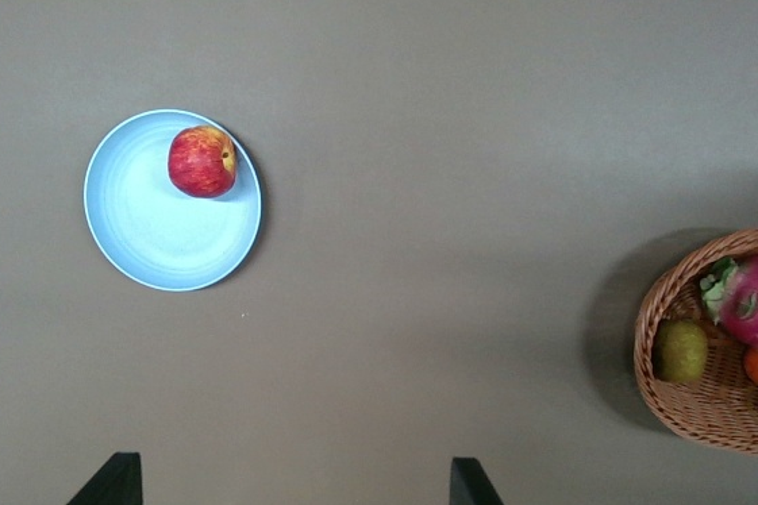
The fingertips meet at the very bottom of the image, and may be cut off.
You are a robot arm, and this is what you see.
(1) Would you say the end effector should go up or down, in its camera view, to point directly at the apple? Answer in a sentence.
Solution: That's a move up.
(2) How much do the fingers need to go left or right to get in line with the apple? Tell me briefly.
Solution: 11.8 cm to the left or so.
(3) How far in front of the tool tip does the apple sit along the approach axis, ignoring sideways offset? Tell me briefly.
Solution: Roughly 36.7 cm ahead of the tips.
